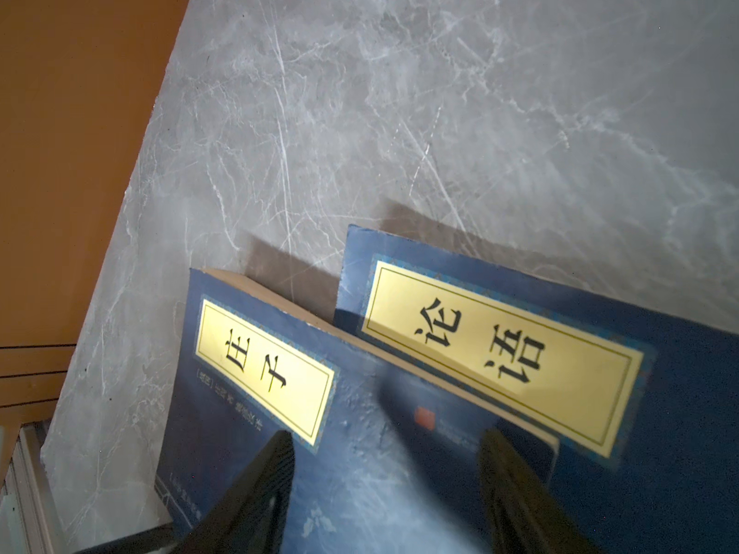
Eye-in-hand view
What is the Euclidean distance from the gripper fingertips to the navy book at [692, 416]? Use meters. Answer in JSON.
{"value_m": 0.080}
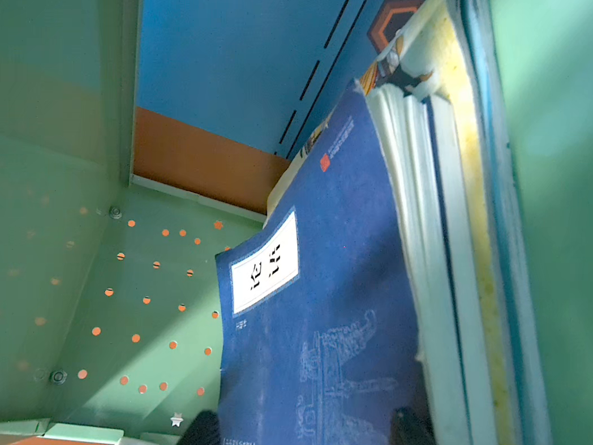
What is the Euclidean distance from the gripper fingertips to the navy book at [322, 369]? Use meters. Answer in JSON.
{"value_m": 0.055}
